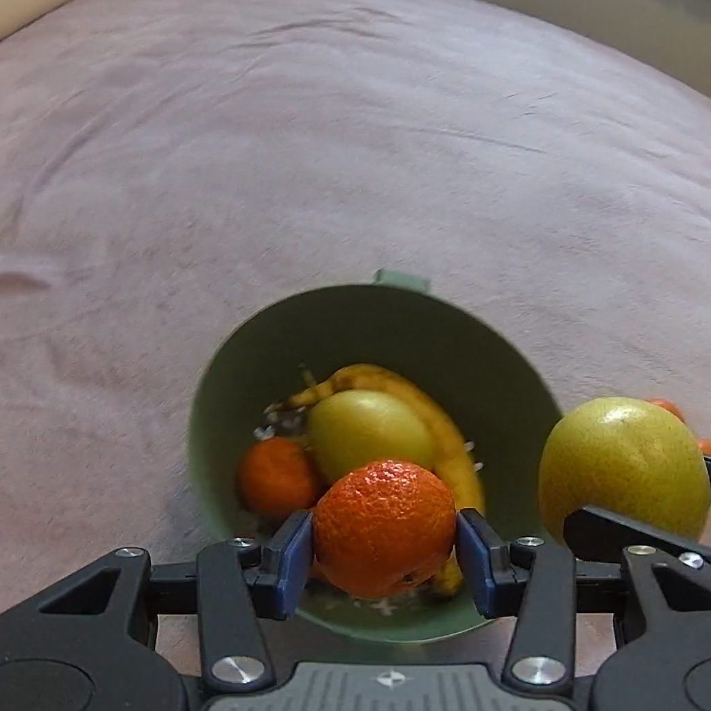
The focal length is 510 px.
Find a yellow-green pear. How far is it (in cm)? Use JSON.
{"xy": [367, 432], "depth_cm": 25.1}
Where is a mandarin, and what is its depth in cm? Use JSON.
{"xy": [275, 477], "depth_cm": 25.9}
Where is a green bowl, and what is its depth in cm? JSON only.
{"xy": [223, 381], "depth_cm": 24.8}
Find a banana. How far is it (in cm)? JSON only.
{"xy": [450, 436], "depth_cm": 30.2}
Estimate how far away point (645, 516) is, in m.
0.144
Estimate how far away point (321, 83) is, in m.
0.585
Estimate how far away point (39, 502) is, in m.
0.248
